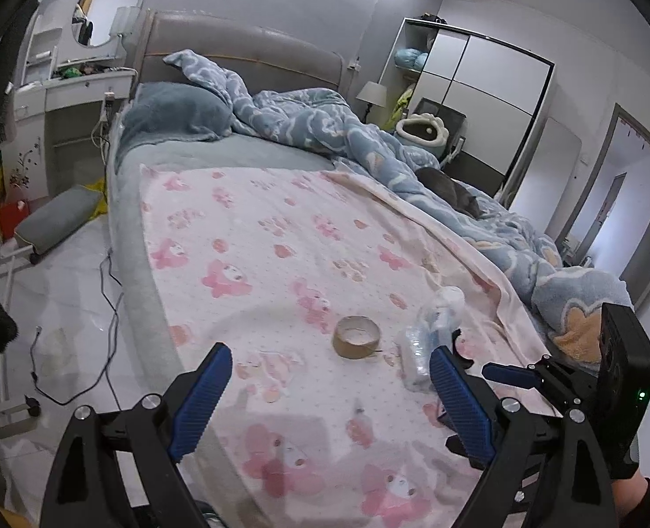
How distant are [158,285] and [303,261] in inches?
7.50

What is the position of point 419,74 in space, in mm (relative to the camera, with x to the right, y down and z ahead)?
(909, -1868, 2058)

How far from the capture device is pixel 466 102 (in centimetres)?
170.9

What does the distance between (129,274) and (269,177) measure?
1.180 feet

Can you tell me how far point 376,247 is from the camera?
1.480 ft

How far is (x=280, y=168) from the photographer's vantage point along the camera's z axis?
26.69 inches

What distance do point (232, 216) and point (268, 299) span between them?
0.604 feet

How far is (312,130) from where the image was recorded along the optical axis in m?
0.853

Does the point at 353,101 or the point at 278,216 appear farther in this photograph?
the point at 353,101

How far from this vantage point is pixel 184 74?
2.771 ft

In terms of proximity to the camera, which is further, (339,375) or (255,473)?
(339,375)

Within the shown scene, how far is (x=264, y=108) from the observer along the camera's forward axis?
36.84 inches

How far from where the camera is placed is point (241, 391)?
7.91 inches

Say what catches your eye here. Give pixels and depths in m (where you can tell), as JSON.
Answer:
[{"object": "blue quilt", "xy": [376, 158], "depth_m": 0.665}, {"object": "brown tape roll", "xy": [357, 336], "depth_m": 0.258}, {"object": "cable", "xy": [115, 314]}, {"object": "pink patterned blanket", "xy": [261, 263], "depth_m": 0.333}]

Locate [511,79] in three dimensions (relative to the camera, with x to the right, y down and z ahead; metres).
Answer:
(1.452, -1.478, 1.368)

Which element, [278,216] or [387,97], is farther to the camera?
[387,97]

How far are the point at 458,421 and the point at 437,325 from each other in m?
0.163

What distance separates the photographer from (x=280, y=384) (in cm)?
21.4
